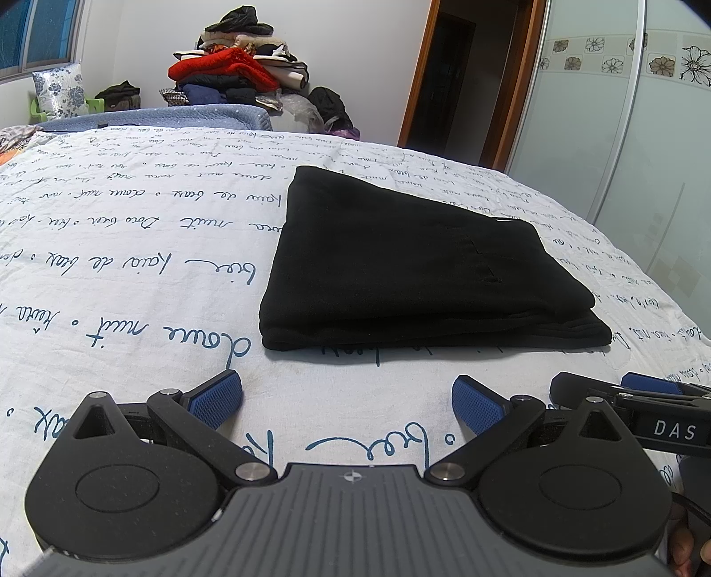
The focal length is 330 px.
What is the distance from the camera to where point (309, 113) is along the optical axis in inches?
79.72

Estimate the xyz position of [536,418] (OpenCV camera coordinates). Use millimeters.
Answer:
(50, 33, 78)

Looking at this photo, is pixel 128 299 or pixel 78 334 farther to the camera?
pixel 128 299

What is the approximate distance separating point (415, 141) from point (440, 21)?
129.0cm

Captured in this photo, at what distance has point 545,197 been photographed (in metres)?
0.675

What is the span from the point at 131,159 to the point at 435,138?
3296 mm

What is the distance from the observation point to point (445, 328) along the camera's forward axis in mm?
192

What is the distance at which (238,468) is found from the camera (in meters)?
0.061

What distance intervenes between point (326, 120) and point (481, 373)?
242.9 cm

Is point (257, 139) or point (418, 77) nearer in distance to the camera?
point (257, 139)

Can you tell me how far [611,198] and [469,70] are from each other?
2.835 meters

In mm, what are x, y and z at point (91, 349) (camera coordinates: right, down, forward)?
(-139, 27, 137)

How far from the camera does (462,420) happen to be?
0.502 feet

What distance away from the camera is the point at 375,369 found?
0.175 meters

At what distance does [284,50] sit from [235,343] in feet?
8.077

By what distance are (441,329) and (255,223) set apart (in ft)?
0.597

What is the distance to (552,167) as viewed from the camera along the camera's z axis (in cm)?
116.5

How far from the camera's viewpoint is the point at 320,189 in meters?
0.298

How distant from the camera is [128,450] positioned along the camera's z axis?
0.189 feet

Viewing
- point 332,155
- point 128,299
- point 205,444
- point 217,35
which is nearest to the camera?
point 205,444

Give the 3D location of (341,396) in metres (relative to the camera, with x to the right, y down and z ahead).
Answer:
(-0.006, 0.046, 0.156)

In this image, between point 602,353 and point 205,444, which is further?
point 602,353

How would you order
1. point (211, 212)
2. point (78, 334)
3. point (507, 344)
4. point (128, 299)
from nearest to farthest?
1. point (78, 334)
2. point (128, 299)
3. point (507, 344)
4. point (211, 212)
